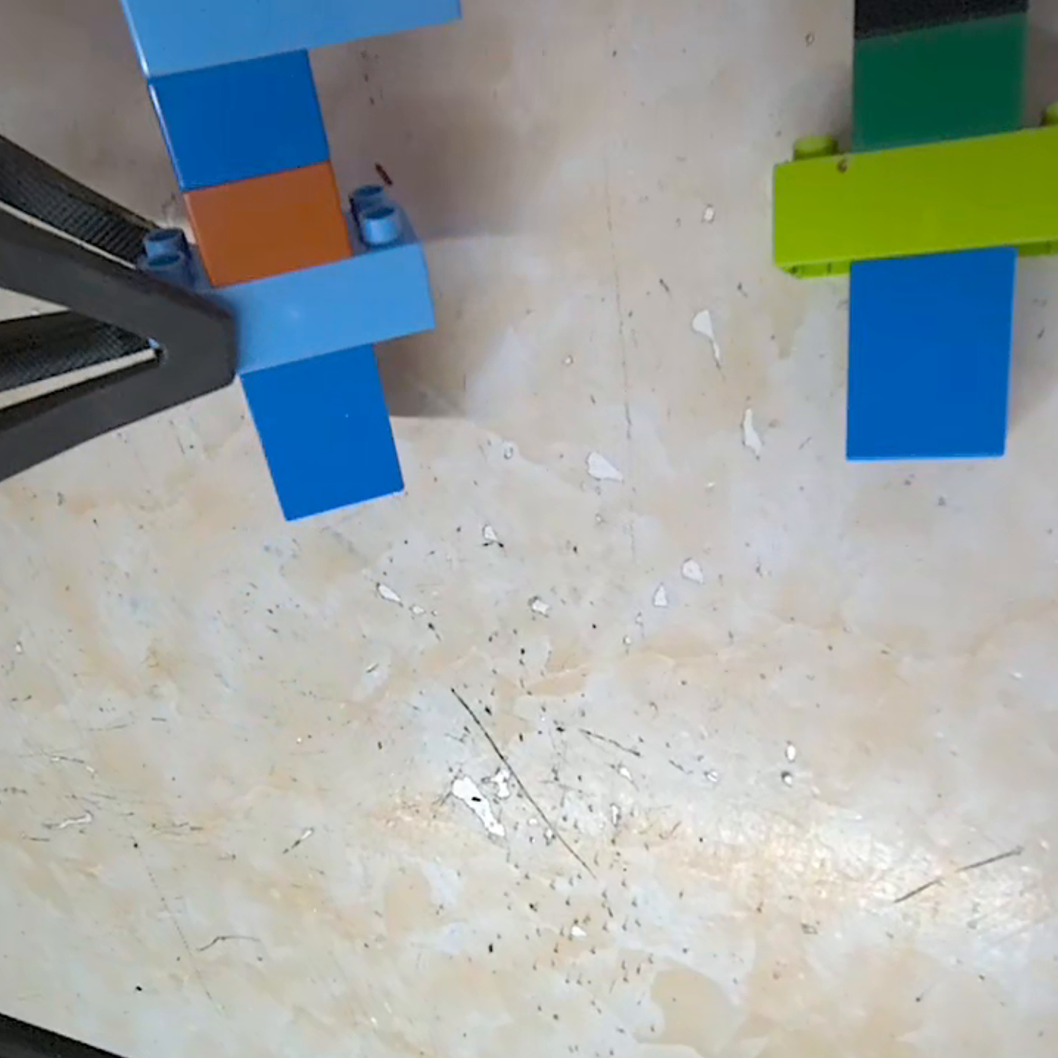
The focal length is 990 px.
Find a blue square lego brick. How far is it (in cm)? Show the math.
Location: (926, 388)
Endpoints: (849, 352), (1009, 354)
Span in the image = √((1009 − 849)² + (354 − 352)²) = 160 px
Actual span ≈ 3.1 cm
Distance = focal length × actual span ÷ span in the image = 990 × 3.1 ÷ 160 = 19.2 cm
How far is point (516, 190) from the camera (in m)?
0.26
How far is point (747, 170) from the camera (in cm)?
23.8
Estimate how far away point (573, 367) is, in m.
0.26
